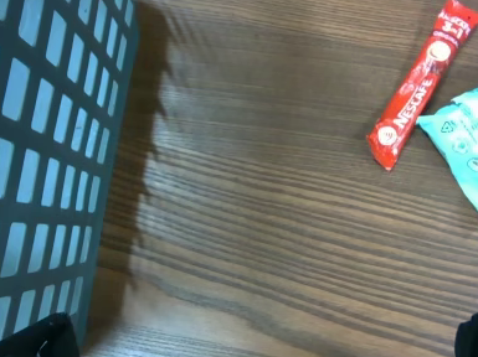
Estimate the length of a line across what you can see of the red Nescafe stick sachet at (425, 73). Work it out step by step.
Real size ≈ 14.9 cm
Edge pixels: (375, 158), (465, 8)
Apparent size = sqrt((465 - 375)^2 + (158 - 8)^2) = 175 px
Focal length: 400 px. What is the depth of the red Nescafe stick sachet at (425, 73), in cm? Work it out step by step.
Depth = focal length * real size / apparent size = 400 * 14.9 / 175 = 34.1 cm
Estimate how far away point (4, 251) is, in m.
0.19
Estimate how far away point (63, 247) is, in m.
0.25
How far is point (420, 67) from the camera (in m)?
0.33
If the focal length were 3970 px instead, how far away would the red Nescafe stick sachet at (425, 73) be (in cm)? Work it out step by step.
Depth = focal length * real size / apparent size = 3970 * 14.9 / 175 = 338.0 cm
